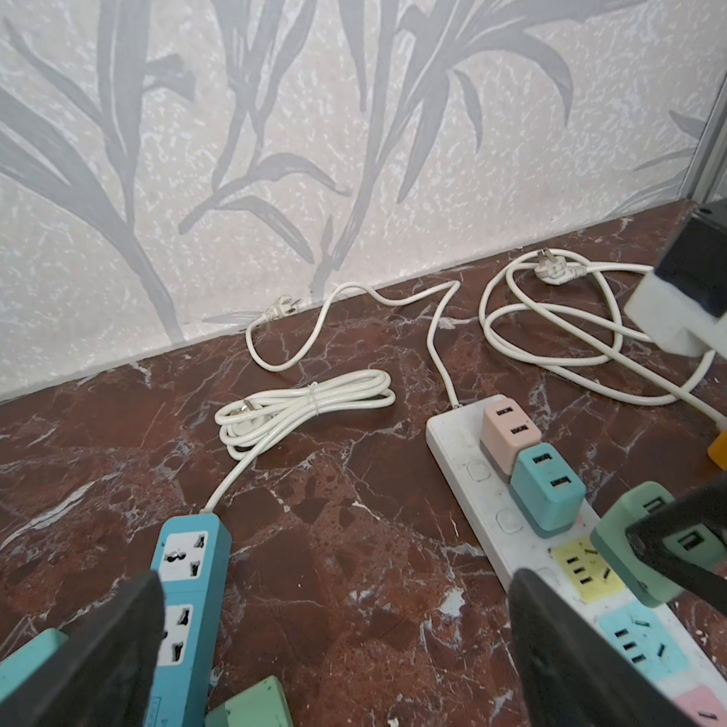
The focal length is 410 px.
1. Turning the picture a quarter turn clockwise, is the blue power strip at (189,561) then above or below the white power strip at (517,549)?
Above
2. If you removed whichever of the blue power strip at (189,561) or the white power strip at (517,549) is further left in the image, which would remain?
The white power strip
